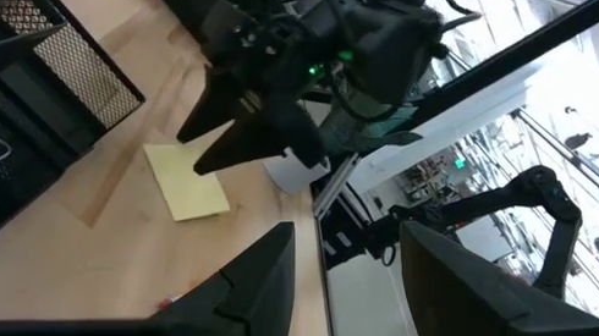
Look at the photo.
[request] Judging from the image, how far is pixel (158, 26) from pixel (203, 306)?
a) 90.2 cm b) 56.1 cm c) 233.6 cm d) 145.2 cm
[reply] b
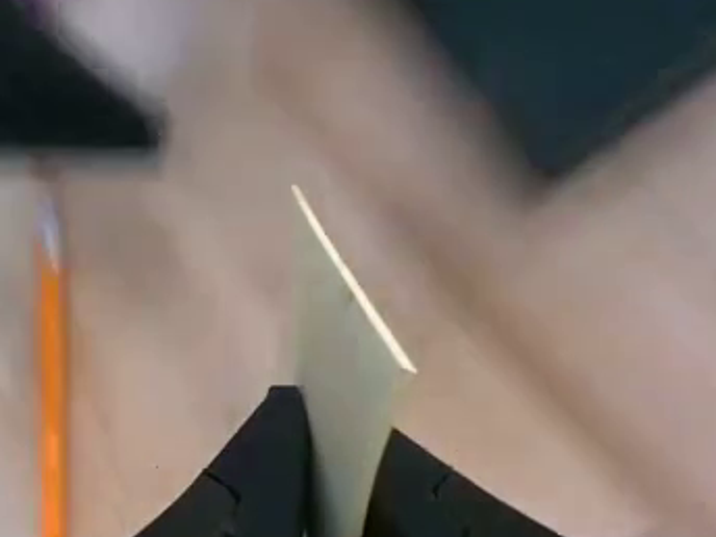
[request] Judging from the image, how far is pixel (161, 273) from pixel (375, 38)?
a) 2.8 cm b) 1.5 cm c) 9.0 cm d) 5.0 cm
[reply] c
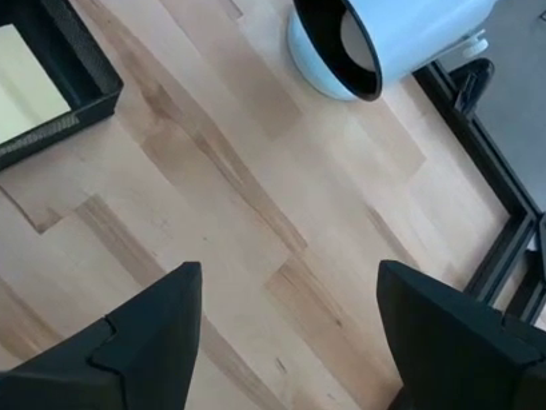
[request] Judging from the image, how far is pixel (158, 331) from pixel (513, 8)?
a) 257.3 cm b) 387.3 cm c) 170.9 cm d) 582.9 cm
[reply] a
